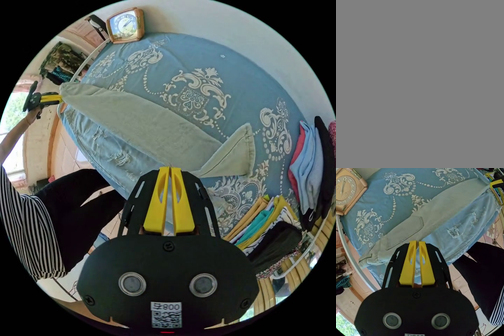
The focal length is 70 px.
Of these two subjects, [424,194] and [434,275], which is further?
[424,194]

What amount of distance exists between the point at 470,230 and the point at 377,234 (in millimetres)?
501

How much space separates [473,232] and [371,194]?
2.094ft

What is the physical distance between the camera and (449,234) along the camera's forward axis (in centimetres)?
29.3

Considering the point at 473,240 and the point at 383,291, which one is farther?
the point at 473,240

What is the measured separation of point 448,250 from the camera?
0.322 m

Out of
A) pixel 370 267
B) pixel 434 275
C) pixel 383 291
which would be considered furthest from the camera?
pixel 370 267

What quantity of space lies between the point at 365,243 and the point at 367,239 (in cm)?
2.8

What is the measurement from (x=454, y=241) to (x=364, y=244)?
1.661 ft

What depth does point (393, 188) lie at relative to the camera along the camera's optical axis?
245mm

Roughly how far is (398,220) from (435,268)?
0.307 m

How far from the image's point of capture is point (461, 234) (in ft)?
0.969

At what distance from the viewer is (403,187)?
248mm

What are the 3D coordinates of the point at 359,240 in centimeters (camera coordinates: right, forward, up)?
(-39.0, 31.8, 6.3)

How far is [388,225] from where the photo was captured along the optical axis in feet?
0.995

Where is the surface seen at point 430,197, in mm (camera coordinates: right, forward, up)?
(60, 270, 278)

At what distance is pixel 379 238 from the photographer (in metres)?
0.319

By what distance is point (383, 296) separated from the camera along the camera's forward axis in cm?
4.6

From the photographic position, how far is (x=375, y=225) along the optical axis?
0.300m

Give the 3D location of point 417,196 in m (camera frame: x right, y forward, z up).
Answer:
(-0.009, 0.267, 0.283)

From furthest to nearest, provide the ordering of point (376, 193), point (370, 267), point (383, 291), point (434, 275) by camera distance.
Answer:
point (370, 267) → point (376, 193) → point (434, 275) → point (383, 291)

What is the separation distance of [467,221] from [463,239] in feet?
0.322

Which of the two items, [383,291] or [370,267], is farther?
[370,267]
